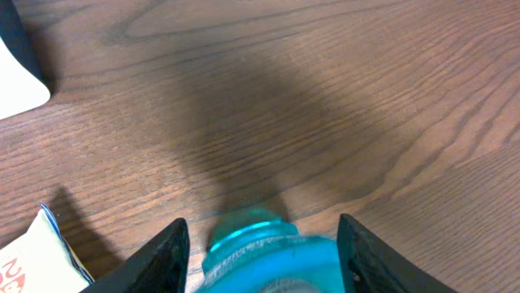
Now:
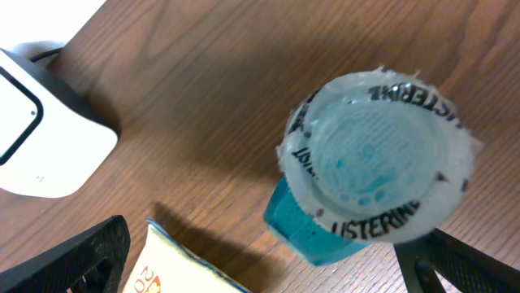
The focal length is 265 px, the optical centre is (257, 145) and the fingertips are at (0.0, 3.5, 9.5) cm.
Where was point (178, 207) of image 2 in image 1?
[84, 201]
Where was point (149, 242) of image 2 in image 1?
[31, 228]
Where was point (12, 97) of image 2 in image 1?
out of view
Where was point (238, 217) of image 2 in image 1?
[144, 238]
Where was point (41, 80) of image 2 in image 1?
out of view
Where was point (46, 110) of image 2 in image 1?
out of view
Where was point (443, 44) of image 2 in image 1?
[377, 165]
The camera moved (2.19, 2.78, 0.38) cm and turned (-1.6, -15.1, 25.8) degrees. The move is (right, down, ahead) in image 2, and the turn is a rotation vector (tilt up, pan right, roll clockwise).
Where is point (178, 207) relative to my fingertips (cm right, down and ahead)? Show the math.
Same point in image 1: (84, 201)
Lens distortion: small
With the camera's turn undone = (84, 201) rotated by (1.6, 15.1, -25.8) degrees = (203, 235)
Parallax in y = 235 - 207 = 28 px
Pixels from centre = 235 - 145 = 90 px
Depth = (focal length × move down - pixels from centre × move ahead) / parallax = (265 × 2.78 - 90 × 0.38) / 28 = (736.7 - 34.2) / 28 = 702.5 / 28 = 25.1 cm
Right of the camera = (x - centre x) × depth / focal length = (178 - 257) × 25.1 / 265 = -7.5 cm
Down from the camera = (y - centre y) × depth / focal length = (207 - 145) × 25.1 / 265 = 5.9 cm
Offset = (right, down, depth) - fingertips = (-7.5, 5.9, 25.1) - (0.0, 3.5, 9.5) = (-7.5, 2.4, 15.6) cm
Between the fingers? no
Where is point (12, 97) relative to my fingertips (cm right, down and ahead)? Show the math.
Same point in image 1: out of view, so can't triangulate
Depth ≈ 21.1 cm
Right of the camera ≈ -19.8 cm
Down from the camera ≈ -3.9 cm
Offset = (right, down, depth) - fingertips = (-19.8, -3.9, 21.1) - (0.0, 3.5, 9.5) = (-19.8, -7.4, 11.6) cm
Between the fingers? no
